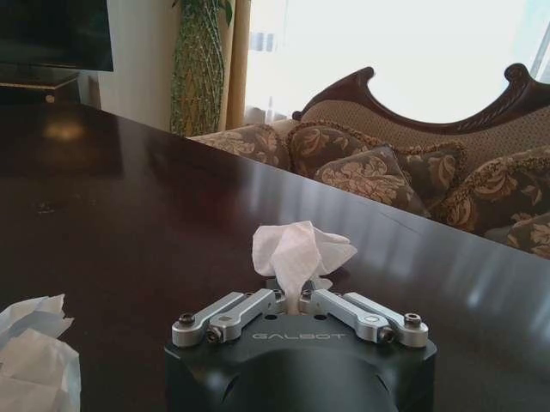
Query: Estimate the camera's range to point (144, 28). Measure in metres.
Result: 2.35 metres
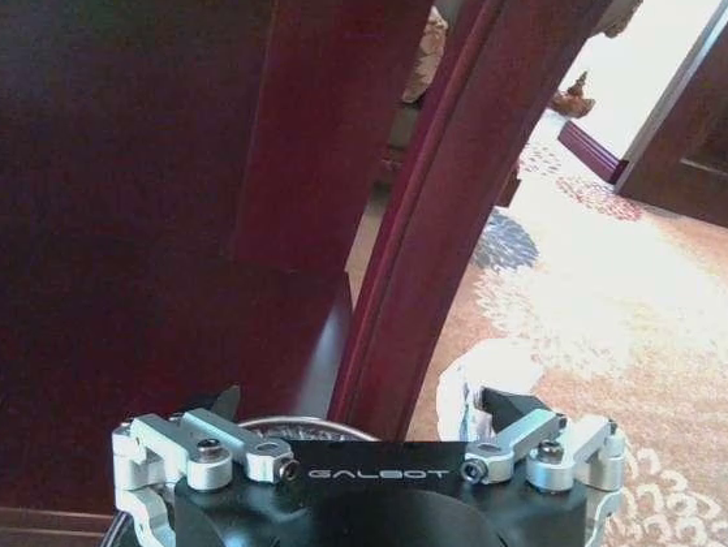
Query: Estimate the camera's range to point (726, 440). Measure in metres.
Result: 0.86 metres
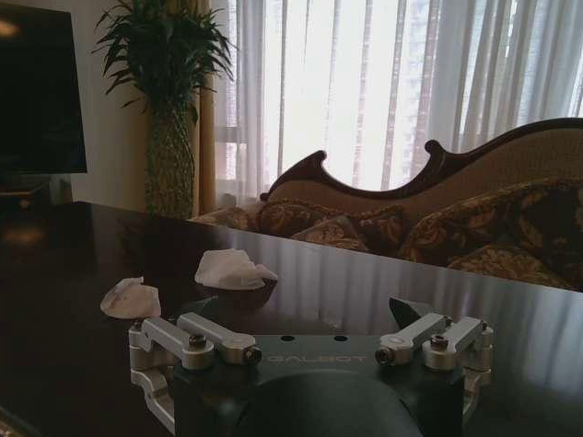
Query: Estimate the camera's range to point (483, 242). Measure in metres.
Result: 1.32 metres
